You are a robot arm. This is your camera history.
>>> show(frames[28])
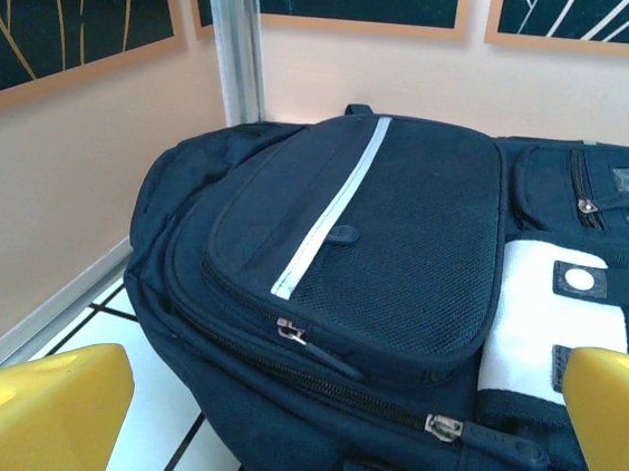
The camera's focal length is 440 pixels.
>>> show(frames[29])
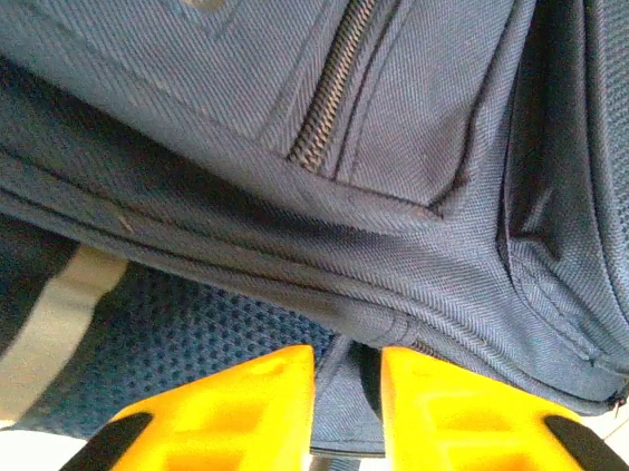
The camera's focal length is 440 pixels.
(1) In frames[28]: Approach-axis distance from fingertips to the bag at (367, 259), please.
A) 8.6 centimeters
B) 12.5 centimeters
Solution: B
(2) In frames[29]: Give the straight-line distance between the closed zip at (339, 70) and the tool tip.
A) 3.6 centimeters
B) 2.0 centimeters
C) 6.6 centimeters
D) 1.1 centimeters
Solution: C
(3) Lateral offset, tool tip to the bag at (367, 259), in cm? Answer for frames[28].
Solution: 1.1 centimeters right.
